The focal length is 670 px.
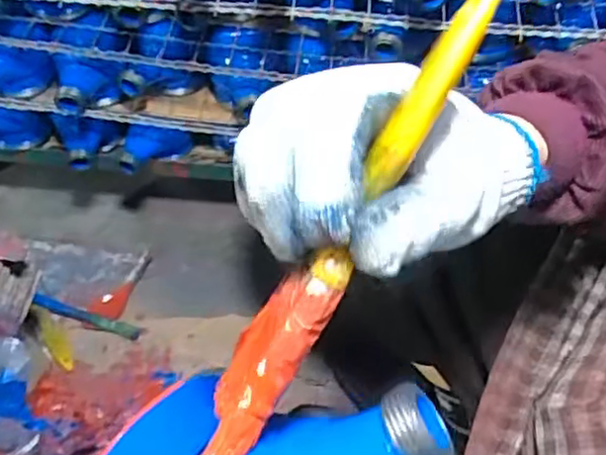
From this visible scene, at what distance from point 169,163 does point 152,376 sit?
26.3cm

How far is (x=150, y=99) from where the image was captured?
79.1cm

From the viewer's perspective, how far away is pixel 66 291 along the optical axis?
89.3cm

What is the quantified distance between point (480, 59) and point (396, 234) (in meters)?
0.55

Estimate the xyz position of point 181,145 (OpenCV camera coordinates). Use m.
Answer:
(-0.156, -0.106, 0.869)

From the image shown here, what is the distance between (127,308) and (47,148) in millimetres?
231

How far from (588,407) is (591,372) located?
0.079 feet

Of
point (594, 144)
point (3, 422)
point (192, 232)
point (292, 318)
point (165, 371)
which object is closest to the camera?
point (292, 318)

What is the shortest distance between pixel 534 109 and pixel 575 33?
1.061 feet

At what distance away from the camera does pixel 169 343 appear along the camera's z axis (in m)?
0.84

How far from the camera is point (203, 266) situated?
909 mm

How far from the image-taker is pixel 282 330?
0.712 feet

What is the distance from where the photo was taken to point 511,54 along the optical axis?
2.314 feet

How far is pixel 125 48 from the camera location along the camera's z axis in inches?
28.49

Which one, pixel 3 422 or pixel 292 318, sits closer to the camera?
pixel 292 318

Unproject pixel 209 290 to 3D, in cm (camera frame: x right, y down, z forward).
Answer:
(-12.2, 8.2, 88.4)

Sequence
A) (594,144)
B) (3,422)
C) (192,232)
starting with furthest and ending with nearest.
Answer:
(192,232), (3,422), (594,144)

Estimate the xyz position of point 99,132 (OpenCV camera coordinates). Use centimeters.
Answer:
(-24.8, -11.7, 82.6)

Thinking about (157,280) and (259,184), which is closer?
(259,184)

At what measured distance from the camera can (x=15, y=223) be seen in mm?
947

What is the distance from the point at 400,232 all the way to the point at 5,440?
49.5 centimetres

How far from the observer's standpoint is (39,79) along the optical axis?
0.77 metres
